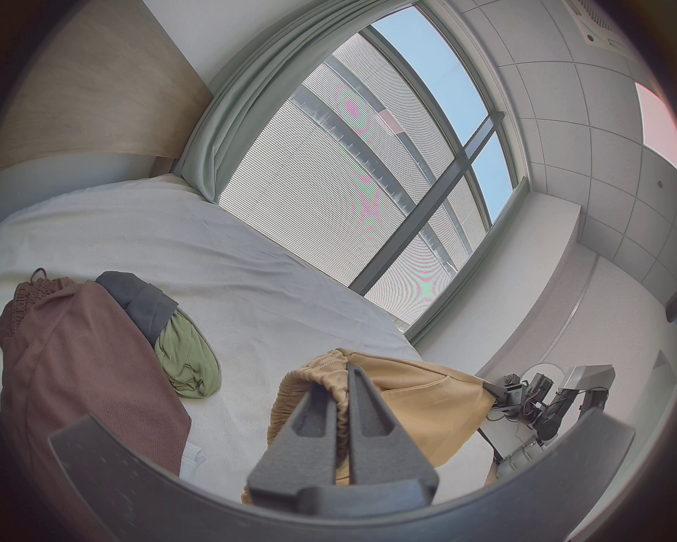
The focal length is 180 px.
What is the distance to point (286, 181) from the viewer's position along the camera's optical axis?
1.061 meters

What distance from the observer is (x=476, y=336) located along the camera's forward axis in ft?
5.335

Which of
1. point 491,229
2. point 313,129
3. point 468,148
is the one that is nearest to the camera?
point 313,129

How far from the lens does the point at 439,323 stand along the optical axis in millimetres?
1961

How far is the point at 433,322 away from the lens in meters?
1.946

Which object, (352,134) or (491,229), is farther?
(491,229)

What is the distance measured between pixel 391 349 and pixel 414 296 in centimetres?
110.2

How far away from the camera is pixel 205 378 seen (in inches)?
8.53

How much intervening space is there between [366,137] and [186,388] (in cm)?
149.5

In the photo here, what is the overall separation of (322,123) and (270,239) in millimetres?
828

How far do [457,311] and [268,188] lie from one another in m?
2.231

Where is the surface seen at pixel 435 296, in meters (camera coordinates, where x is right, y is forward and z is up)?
(1.181, 2.053, -0.299)

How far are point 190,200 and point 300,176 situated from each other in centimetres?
66.7

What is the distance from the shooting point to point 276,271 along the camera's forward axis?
0.790 m

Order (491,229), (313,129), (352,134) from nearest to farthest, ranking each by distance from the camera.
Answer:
(313,129), (352,134), (491,229)

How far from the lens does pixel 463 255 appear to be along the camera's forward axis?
76.34 inches

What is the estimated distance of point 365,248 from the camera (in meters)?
1.561

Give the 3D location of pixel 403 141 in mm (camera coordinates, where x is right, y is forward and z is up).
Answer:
(513, 1199, 1019)

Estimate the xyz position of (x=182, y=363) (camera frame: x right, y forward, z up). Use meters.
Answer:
(-0.232, 0.202, -0.137)

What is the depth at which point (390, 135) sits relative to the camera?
1.141m

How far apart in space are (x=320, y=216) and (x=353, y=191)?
1.011 feet

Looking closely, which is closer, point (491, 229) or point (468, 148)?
point (468, 148)

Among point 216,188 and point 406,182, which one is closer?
point 216,188
